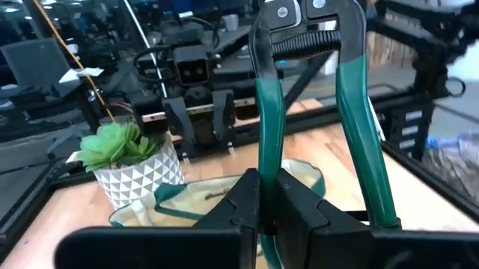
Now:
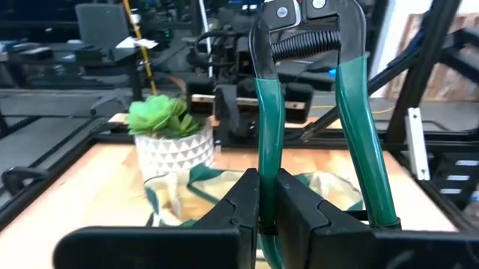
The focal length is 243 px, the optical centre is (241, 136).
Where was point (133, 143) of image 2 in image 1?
[95, 179]
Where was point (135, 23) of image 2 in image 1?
[72, 54]
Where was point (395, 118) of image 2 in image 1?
hidden
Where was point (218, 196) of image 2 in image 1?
[190, 210]
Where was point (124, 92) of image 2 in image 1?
[81, 127]
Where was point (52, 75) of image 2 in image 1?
out of view
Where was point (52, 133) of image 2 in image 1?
[8, 190]
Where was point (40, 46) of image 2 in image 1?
out of view
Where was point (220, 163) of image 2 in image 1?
[192, 174]
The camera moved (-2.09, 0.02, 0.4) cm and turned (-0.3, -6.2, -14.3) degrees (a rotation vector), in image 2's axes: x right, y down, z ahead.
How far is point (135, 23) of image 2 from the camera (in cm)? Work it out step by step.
Match in image 1: (72, 54)
Lens distortion: small
With the camera's turn undone = (72, 54) rotated by (0.3, 6.2, 14.3) degrees = (131, 24)
Disparity in x = 131 - 135 = -4 px, too small to triangulate
Depth ≈ 267.0 cm
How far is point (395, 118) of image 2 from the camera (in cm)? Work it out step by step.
Match in image 1: hidden, so can't triangulate
Depth ≈ 54.3 cm
